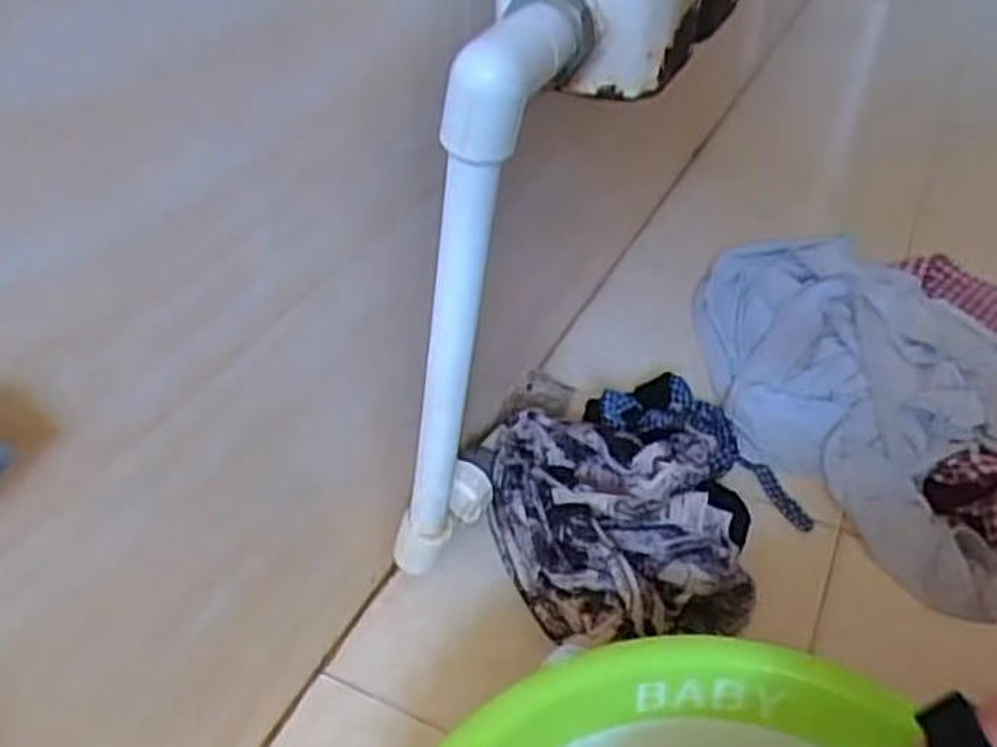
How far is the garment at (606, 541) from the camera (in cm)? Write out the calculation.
Endpoints: (488, 522), (750, 522)
Physical size ≈ 19.6 cm
Size in pixels = 750 - 488 = 262 px
Focal length ≈ 900 px
Depth = focal length × physical size / size in pixels = 900 × 19.6 / 262 = 67.3 cm
